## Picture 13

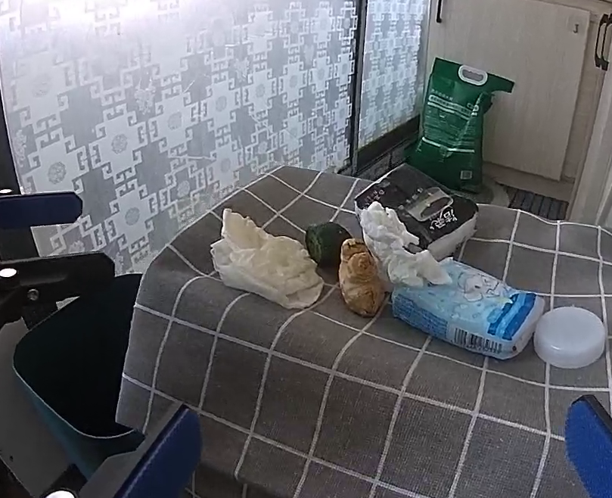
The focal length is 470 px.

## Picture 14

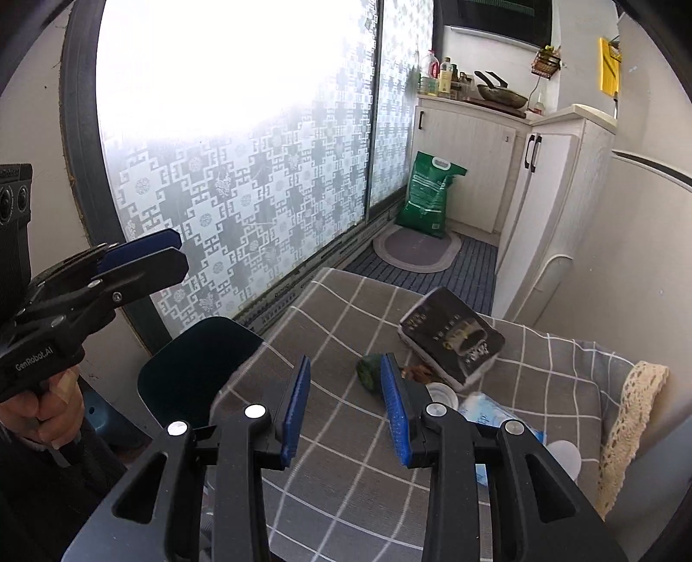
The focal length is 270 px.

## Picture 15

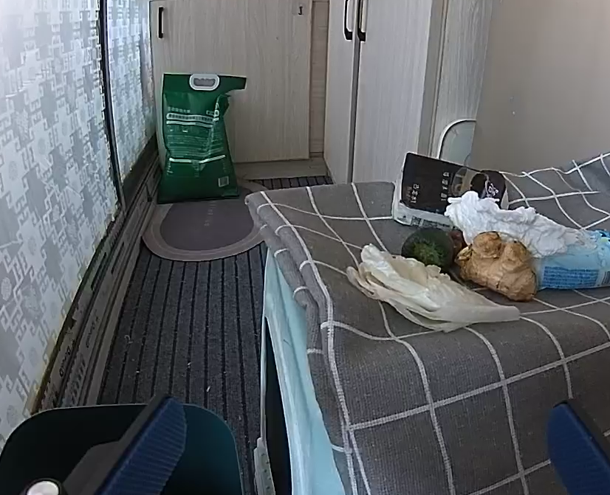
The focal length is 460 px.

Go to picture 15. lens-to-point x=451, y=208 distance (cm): 25.2
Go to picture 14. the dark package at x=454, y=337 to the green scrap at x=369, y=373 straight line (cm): 7.1
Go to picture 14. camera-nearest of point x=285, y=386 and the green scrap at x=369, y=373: point x=285, y=386
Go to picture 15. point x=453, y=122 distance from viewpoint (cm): 67.1
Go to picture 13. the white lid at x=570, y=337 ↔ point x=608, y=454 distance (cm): 14.6
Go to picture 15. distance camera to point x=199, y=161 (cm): 138.6
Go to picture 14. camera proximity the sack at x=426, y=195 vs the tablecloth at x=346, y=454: tablecloth
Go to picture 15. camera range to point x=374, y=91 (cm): 92.8
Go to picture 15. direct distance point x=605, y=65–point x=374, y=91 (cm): 62.3
